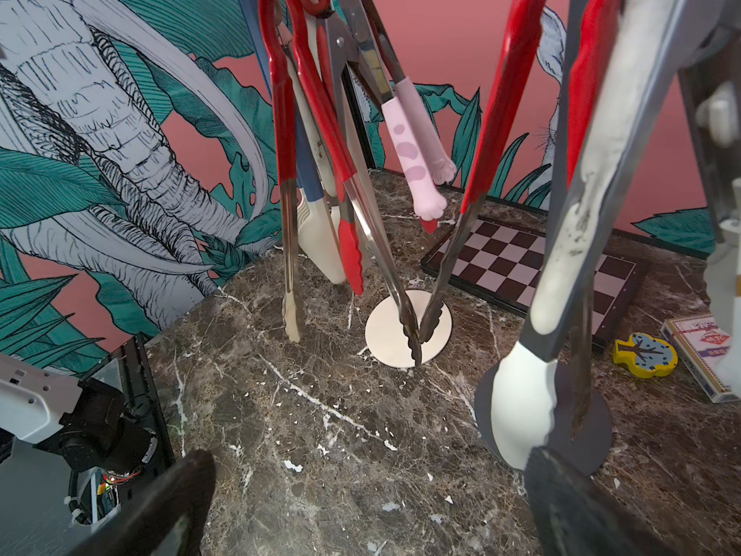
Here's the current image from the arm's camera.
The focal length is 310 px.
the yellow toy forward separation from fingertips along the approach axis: 22.7 centimeters
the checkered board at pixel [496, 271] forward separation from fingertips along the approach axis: 38.3 centimeters
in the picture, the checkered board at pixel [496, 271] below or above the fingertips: Above
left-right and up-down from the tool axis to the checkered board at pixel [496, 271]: 20.2 centimeters right, 11.0 centimeters down
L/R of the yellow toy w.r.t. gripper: Right
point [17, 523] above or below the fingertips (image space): Below
